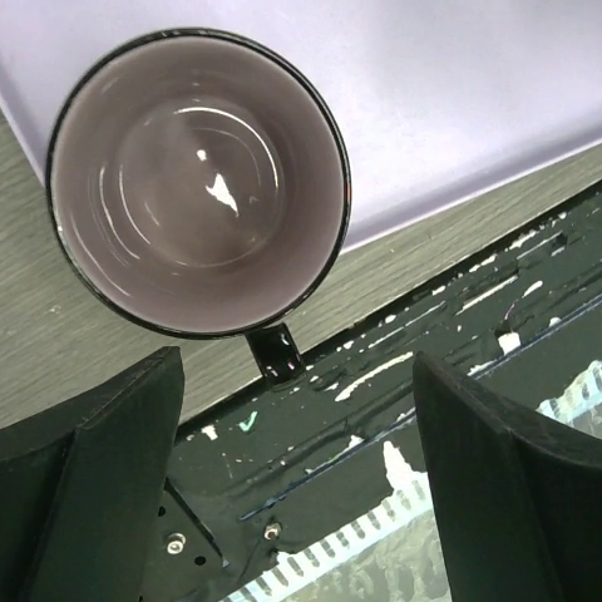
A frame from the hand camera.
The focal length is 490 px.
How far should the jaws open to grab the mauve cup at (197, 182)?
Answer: around 9.0 centimeters
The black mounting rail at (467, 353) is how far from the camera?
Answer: around 28.3 centimeters
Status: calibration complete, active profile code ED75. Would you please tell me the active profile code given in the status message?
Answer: The active profile code is ED75.
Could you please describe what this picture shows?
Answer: A round cup with a dark rim and handle sits partly over a pale tray, beside a scuffed black strip, with two dark gripper fingers at the lower edges.
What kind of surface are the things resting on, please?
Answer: A greyish wood-grain surface
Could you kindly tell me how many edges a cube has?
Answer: A cube has 12 edges.
